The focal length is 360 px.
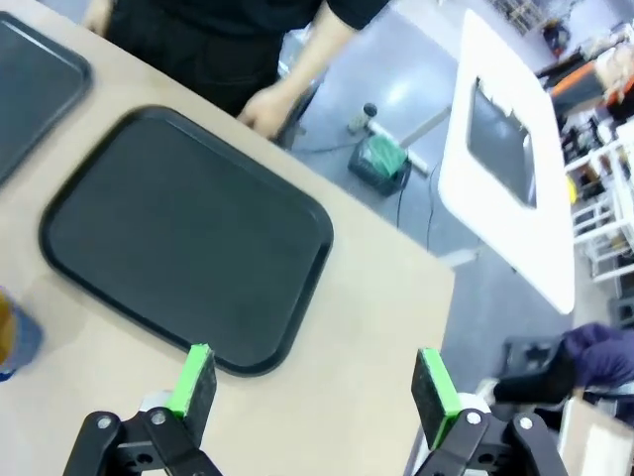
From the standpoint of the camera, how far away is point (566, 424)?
83.4 cm

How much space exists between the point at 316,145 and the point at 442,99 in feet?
4.069

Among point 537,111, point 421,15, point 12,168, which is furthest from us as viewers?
point 421,15

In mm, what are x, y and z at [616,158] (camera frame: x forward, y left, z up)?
(2522, -2890, 846)

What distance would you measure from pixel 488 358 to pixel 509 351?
0.151 meters

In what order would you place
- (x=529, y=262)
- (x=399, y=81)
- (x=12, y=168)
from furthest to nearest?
(x=399, y=81) → (x=529, y=262) → (x=12, y=168)

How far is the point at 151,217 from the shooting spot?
1.314ft

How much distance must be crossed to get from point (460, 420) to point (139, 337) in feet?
1.175

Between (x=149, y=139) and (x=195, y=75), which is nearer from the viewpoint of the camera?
(x=149, y=139)

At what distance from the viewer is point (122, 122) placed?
0.411 meters

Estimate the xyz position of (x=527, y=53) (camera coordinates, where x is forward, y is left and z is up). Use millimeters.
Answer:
(3689, -2777, 2551)

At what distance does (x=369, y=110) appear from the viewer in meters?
1.632

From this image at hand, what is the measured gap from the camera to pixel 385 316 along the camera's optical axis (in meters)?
0.522

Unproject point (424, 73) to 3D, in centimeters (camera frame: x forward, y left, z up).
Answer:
(231.8, -77.1, 124.3)

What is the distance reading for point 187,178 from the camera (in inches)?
17.27

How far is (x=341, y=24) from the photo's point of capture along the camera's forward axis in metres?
0.475

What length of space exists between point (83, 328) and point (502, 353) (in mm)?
1984

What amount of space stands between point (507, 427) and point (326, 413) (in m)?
0.369

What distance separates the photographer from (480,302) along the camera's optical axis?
1783 millimetres

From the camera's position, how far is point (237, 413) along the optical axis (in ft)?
1.253

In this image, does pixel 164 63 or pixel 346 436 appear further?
pixel 164 63

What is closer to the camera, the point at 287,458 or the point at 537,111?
the point at 287,458

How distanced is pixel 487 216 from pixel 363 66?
5.380 feet
